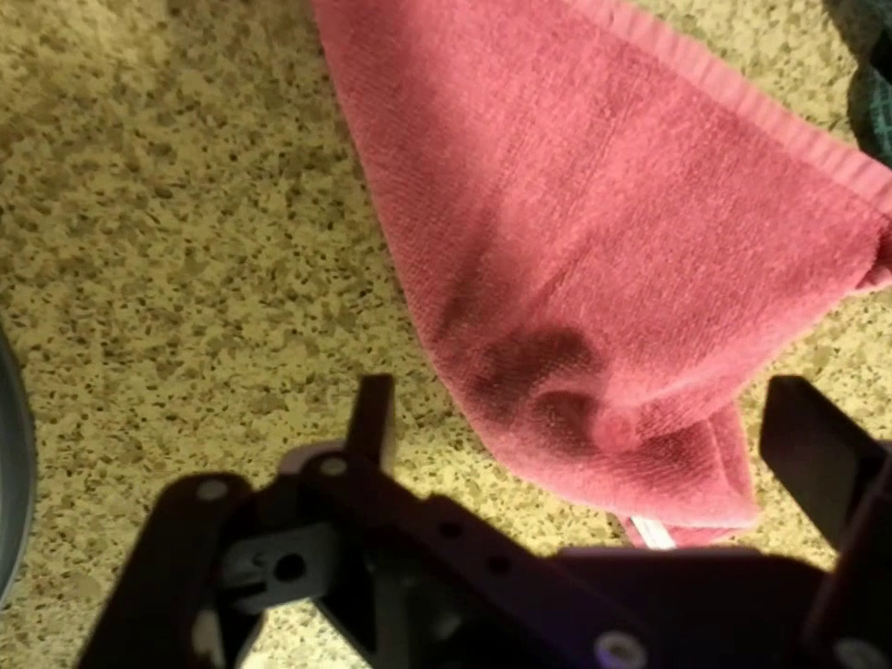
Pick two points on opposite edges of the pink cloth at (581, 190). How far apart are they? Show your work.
Physical size ≈ 15.3 cm
Edge pixels: (450, 389), (683, 36)
Apparent size = sqrt((683 - 450)^2 + (389 - 36)^2) = 423 px
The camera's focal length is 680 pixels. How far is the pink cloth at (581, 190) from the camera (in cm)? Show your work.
Depth = focal length * physical size / apparent size = 680 * 15.3 / 423 = 24.6 cm
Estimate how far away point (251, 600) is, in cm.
11.2
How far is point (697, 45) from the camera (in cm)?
24.8
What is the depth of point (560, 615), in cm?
7.4
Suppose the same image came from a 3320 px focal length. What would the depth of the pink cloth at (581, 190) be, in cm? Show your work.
Depth = focal length * physical size / apparent size = 3320 * 15.3 / 423 = 120.1 cm
